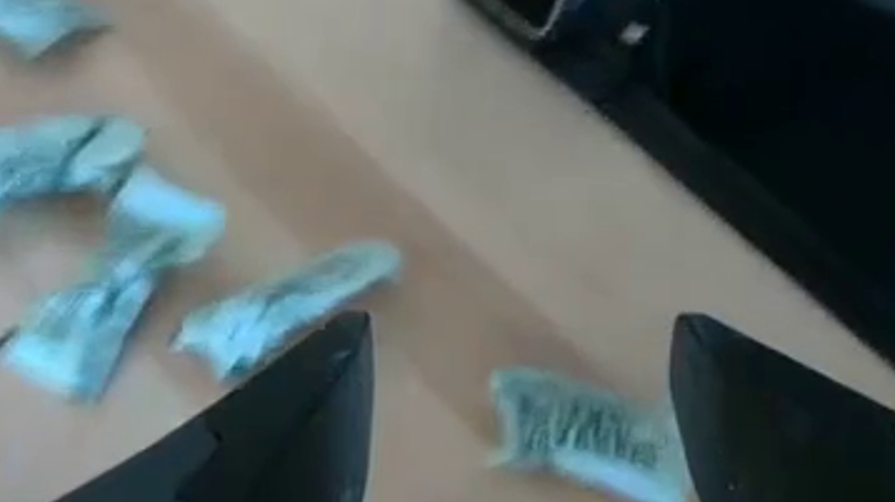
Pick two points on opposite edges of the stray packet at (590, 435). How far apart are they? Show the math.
Physical span: about 2.0 cm
Edges: (577, 480), (604, 392)
Span in pixels = sqrt((604 - 577)^2 + (480 - 392)^2) = 92 px
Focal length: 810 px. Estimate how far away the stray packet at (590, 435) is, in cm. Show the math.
Distance from the camera = focal length * physical span / span in pixels = 810 * 2.0 / 92 = 17.6 cm
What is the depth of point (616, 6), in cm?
22.9
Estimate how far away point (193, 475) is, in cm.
6.3
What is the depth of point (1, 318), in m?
0.181
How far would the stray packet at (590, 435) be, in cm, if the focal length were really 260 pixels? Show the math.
Distance from the camera = focal length * physical span / span in pixels = 260 * 2.0 / 92 = 5.7 cm
